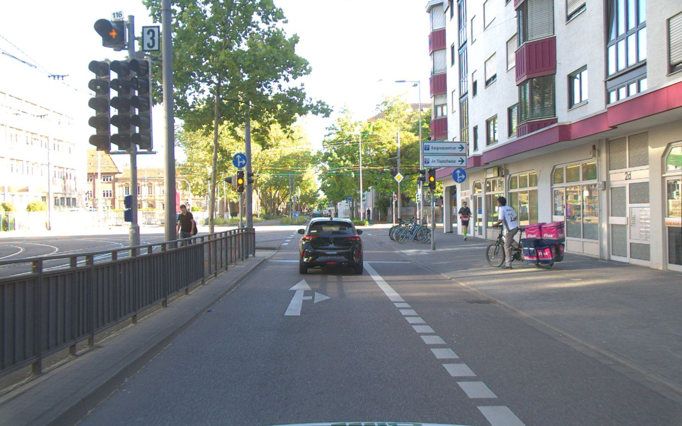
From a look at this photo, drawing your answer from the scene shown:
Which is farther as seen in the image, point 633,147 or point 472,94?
point 472,94

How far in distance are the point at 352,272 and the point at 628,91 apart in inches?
347

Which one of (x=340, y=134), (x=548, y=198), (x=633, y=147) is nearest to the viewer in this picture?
(x=633, y=147)

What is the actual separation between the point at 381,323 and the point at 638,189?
10205mm

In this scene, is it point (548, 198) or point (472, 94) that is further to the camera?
point (472, 94)

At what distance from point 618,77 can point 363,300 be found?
10.4 m

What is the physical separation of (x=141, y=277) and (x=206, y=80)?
8547mm

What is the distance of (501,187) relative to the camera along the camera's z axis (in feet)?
104

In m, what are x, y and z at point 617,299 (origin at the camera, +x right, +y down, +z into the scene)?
(4.68, 1.48, 9.89)

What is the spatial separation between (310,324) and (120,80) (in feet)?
15.3

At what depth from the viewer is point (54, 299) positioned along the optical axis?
5.25 meters

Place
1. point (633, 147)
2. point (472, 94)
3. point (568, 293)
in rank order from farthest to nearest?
point (472, 94) > point (633, 147) > point (568, 293)

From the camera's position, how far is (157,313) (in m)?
8.38

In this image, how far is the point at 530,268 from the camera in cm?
1531

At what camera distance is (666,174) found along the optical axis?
1388cm

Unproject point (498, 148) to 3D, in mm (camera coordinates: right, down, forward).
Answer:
(6044, -2295, 22780)

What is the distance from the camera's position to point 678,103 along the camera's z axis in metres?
11.3

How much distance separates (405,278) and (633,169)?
22.4 ft

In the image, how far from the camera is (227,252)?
14589 mm

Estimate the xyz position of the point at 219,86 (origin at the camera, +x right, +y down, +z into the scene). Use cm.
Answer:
(-343, -316, 1549)

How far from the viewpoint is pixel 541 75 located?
66.9 feet

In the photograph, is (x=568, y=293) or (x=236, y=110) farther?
(x=236, y=110)

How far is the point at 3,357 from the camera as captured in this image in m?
4.36
